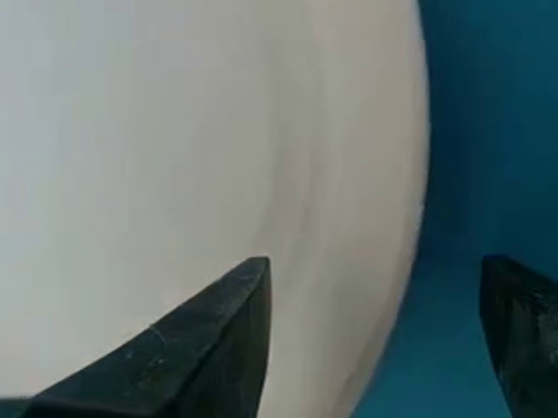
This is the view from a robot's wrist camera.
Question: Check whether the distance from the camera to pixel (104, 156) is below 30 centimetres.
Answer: yes

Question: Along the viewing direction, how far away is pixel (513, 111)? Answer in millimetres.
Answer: Roughly 103 millimetres.

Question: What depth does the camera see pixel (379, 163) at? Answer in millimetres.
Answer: Close to 103 millimetres.

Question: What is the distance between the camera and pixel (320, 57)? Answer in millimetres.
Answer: Depth: 109 millimetres.

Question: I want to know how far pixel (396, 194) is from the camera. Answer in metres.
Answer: Depth: 0.101 metres.

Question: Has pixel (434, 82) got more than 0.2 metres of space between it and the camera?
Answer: no

